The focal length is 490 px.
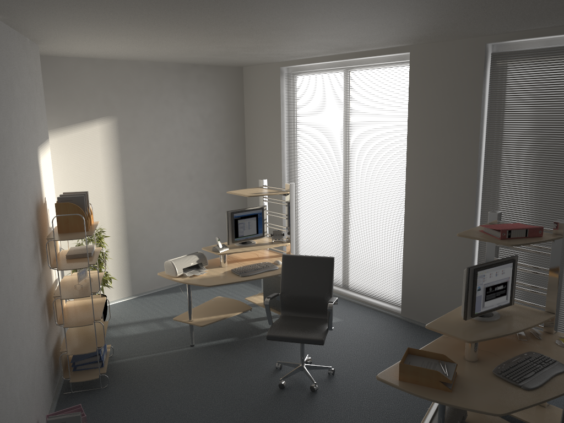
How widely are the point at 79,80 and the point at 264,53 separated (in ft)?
7.01

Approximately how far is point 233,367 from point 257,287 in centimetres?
213

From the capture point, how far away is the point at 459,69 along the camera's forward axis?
4.67m

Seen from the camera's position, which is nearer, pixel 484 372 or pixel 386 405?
pixel 484 372

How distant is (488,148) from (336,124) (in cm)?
194

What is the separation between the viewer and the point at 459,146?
4.79 metres

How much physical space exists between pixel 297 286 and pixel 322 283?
0.23 meters

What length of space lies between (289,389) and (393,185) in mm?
2532

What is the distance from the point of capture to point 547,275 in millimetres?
3548

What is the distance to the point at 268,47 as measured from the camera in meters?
4.92

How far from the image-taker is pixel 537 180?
14.3 feet

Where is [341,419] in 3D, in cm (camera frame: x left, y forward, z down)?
(-46, 380, 162)

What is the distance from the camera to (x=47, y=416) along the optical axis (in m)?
3.60

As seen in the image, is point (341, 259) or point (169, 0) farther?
point (341, 259)

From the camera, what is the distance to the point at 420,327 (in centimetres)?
537

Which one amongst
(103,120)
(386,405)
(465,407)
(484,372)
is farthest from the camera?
(103,120)

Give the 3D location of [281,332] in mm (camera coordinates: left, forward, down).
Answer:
(7, 4079, 1014)

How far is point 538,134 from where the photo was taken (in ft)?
14.1

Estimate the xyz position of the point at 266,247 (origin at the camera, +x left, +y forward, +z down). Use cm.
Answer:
(17, 539, 39)

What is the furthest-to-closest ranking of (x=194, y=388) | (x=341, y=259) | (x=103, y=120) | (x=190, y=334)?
(x=341, y=259) → (x=103, y=120) → (x=190, y=334) → (x=194, y=388)

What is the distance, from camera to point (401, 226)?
5.65m

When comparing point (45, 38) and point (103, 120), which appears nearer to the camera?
point (45, 38)

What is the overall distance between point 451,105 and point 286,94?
8.23 feet
